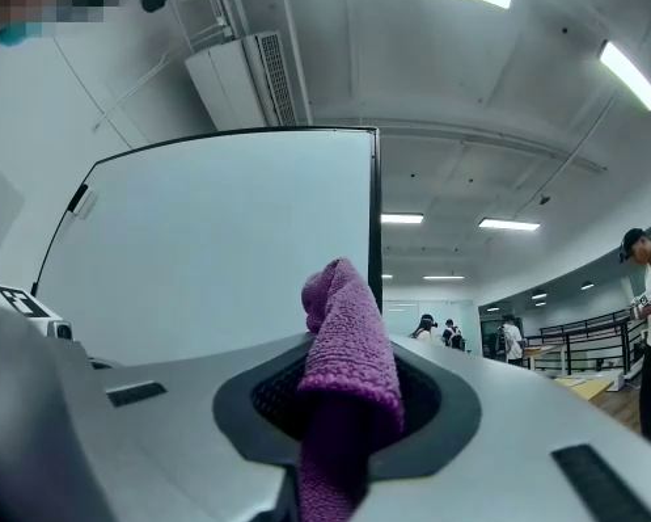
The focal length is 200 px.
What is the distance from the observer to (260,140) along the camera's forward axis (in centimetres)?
41.3

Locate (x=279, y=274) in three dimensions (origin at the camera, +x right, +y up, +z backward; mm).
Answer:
(-69, -21, -298)

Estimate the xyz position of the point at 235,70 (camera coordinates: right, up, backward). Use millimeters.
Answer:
(-742, 1397, -1058)

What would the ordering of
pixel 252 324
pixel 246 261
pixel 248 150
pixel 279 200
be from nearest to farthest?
pixel 252 324
pixel 246 261
pixel 279 200
pixel 248 150

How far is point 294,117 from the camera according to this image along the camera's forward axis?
1541 millimetres

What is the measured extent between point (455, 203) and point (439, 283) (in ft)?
8.020

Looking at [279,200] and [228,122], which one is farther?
[228,122]

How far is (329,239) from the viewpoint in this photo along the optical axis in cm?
30.8

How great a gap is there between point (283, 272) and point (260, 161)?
25.3 centimetres

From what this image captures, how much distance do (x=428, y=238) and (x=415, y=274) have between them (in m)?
1.077

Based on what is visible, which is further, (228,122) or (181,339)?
(228,122)

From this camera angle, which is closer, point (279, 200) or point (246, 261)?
point (246, 261)

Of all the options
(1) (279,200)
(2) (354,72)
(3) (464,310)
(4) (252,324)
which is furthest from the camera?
(3) (464,310)

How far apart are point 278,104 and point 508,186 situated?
11.997 feet

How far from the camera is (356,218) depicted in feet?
1.035

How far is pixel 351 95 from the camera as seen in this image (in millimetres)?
1631

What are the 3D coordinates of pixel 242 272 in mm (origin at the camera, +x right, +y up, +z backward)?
(-129, -19, -306)

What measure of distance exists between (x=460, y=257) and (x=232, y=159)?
5859mm

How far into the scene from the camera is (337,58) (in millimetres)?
1299

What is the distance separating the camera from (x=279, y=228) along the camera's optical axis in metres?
0.325

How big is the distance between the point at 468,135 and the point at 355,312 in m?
2.709

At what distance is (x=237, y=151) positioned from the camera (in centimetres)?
40.8

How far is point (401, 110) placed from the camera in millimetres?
1673
